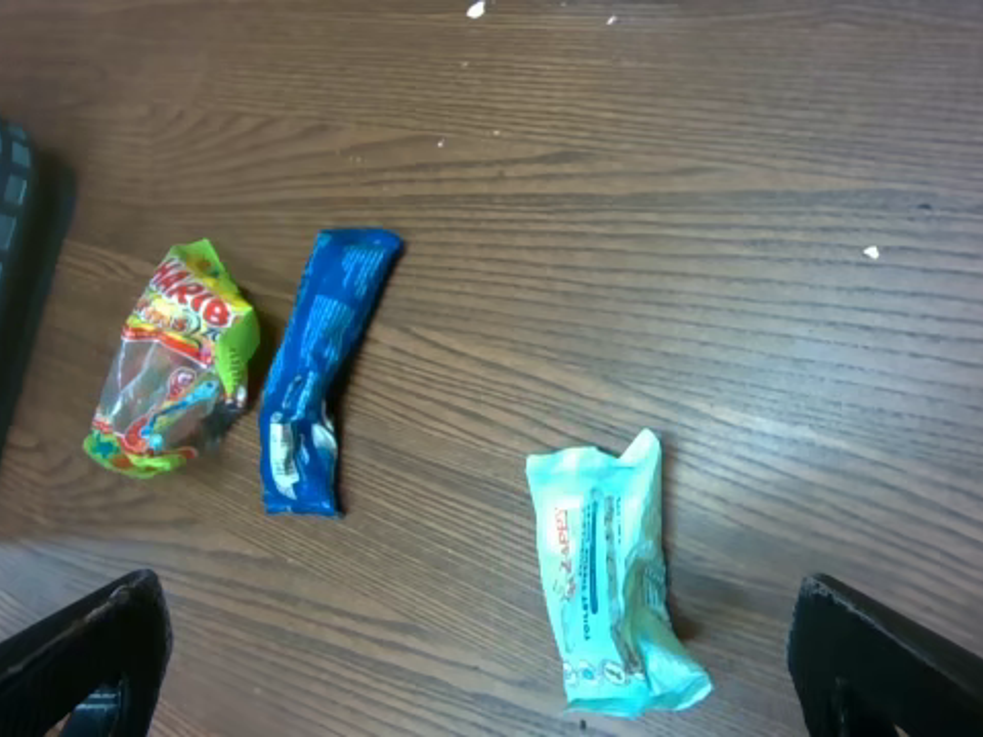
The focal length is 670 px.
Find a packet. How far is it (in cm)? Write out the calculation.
Pixel: (175, 398)
Edge pixels: (146, 476), (219, 263)
Span in the image = √((219 − 146)² + (476 − 263)²) = 225 px
True span ≈ 15.1 cm
Distance = focal length × true span ÷ span in the image = 670 × 15.1 ÷ 225 = 45.0 cm
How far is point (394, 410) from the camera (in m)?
0.402
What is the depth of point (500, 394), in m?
0.375
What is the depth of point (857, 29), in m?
0.326
